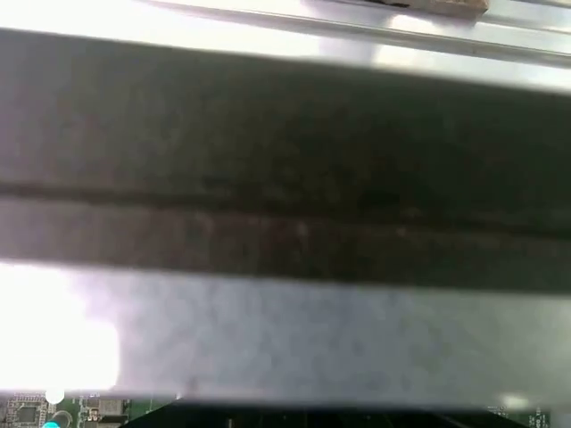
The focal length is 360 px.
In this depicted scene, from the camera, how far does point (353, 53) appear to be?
0.675ft

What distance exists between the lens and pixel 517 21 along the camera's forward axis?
21.3 cm

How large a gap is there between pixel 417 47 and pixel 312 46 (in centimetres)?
6.2

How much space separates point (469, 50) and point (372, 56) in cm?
6.0

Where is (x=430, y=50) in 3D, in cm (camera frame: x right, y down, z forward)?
(8.7, -10.0, 20.8)

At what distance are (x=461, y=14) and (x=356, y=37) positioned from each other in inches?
2.56

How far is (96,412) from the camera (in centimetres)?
15.4

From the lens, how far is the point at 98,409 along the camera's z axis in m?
0.15

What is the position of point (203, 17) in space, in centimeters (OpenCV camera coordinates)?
(-4.5, -11.3, 19.8)

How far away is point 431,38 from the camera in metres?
0.21

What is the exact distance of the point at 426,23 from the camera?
208 millimetres

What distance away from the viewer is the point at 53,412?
0.504 ft

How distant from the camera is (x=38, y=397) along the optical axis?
154mm

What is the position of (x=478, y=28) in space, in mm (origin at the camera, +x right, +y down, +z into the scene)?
(118, -114, 211)

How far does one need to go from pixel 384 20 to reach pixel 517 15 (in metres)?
0.08

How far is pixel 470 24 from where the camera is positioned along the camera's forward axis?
0.691ft

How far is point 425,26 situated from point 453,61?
2.7 centimetres
